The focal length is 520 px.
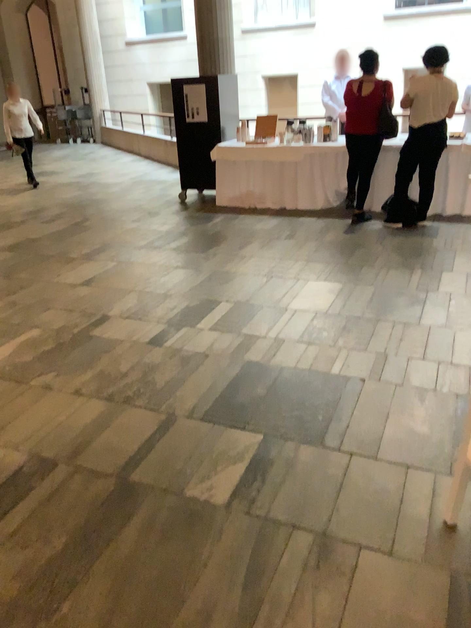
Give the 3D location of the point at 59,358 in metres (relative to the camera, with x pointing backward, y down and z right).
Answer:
(-3.10, 0.27, -1.06)

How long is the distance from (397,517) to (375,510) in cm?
8

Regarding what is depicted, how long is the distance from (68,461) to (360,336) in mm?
1811

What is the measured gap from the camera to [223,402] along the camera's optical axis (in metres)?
2.59

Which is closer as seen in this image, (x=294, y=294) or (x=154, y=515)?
(x=154, y=515)

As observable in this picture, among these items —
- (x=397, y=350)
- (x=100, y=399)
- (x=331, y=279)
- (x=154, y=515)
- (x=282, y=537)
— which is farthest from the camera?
(x=331, y=279)

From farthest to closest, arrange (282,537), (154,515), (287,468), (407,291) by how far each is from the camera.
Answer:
(407,291) → (287,468) → (154,515) → (282,537)

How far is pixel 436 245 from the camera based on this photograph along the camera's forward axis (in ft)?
15.7

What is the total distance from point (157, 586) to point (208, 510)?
1.14 ft

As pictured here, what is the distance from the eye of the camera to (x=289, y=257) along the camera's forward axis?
4668 millimetres

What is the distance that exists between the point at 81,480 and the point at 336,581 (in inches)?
42.4

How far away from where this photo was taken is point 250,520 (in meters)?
1.89

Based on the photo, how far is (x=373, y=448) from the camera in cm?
221

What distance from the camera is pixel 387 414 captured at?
243 centimetres

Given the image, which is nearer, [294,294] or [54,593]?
[54,593]

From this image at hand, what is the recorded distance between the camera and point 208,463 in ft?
7.16

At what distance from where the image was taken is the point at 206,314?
3.61m

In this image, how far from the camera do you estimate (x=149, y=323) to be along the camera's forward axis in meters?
3.50

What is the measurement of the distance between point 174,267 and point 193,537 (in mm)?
2996

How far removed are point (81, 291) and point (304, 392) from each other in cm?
222

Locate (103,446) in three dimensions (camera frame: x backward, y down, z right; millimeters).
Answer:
(-2324, 598, -594)

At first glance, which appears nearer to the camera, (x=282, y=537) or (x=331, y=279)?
(x=282, y=537)

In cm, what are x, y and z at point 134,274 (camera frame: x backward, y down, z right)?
(-442, -32, -86)
